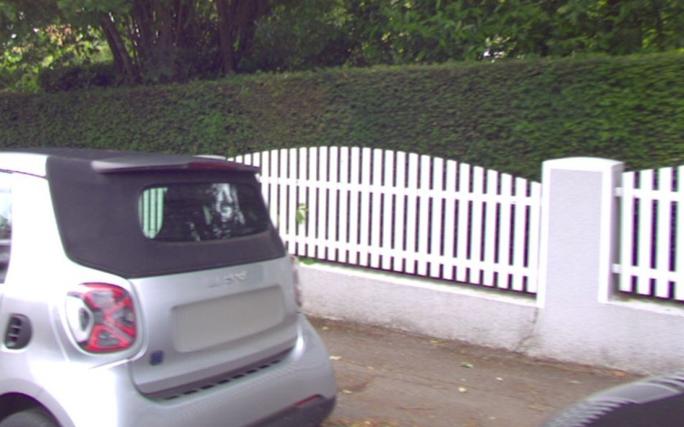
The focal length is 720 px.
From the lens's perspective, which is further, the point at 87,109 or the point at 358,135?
the point at 87,109

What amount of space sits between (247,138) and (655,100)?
3.42 metres

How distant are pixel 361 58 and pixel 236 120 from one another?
2536 mm

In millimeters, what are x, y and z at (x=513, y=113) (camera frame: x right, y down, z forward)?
(1262, -748, 5724)

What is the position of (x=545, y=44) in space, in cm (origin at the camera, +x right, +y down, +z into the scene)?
(220, -183, 833)

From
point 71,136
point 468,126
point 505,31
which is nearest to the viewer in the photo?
point 468,126

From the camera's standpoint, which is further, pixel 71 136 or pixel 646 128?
pixel 71 136

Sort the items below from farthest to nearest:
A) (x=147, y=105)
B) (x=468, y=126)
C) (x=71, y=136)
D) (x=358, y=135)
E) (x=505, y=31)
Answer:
(x=71, y=136) > (x=147, y=105) > (x=505, y=31) > (x=358, y=135) > (x=468, y=126)

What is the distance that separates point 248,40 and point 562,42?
4129 millimetres

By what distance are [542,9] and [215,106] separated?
10.6 feet

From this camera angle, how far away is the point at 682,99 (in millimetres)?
5183

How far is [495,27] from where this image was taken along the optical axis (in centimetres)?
727

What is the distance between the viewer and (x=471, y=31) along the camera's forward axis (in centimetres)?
714

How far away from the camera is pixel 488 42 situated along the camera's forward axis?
7138 mm

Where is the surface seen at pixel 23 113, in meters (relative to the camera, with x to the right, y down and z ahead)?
(-4.19, -1.27, 8.95)

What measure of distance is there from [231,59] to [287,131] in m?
3.21

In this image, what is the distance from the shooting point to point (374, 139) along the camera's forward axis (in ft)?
20.5

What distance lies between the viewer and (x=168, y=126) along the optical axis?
7.50 metres

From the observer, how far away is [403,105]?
20.0 ft

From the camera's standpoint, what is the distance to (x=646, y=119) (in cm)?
530

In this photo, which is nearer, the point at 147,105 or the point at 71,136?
the point at 147,105

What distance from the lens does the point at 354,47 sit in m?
8.66

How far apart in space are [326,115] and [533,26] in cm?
214
